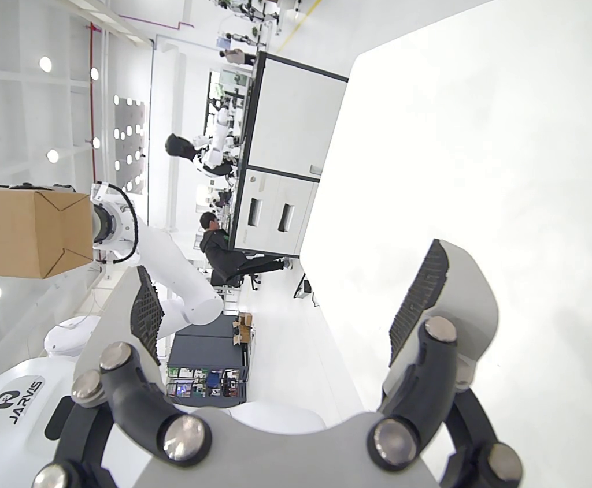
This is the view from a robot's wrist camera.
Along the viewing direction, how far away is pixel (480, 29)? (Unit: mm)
320 millimeters
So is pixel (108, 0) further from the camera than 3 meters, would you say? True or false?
True
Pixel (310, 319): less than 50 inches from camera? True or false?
False
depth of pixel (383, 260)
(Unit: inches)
18.4 inches
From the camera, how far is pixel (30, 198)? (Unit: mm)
230 millimeters
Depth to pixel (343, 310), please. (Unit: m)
0.575 meters
